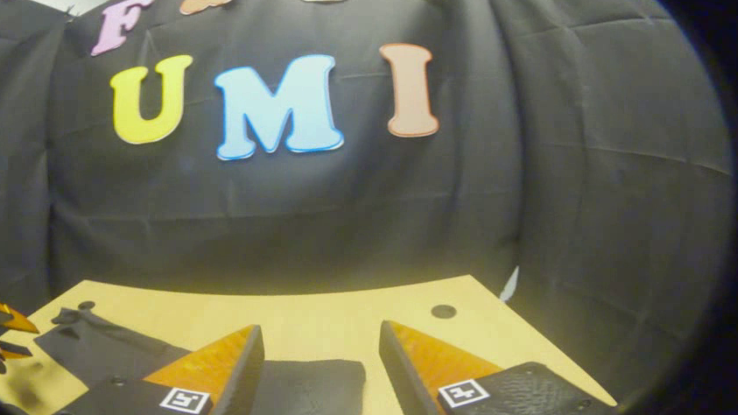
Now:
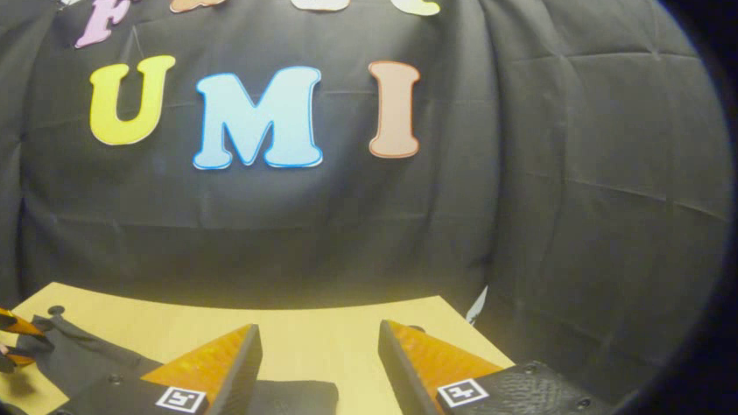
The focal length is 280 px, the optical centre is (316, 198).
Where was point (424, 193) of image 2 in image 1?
[447, 171]
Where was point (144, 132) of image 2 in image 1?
[168, 129]
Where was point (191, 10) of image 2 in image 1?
[201, 10]
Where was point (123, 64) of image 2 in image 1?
[141, 66]
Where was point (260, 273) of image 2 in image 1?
[290, 259]
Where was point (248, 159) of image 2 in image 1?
[270, 147]
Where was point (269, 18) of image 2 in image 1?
[277, 12]
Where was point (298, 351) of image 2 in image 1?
[327, 331]
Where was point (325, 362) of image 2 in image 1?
[353, 340]
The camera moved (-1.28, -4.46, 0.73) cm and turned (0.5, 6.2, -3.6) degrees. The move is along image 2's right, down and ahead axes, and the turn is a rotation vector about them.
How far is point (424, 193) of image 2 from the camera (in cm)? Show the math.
Same point in image 1: (447, 171)
Lens distortion: too large to triangulate
Estimated depth ≈ 78.5 cm
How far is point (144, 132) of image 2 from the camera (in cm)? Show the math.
Same point in image 1: (168, 129)
Lens distortion: too large to triangulate
Estimated depth ≈ 66.3 cm
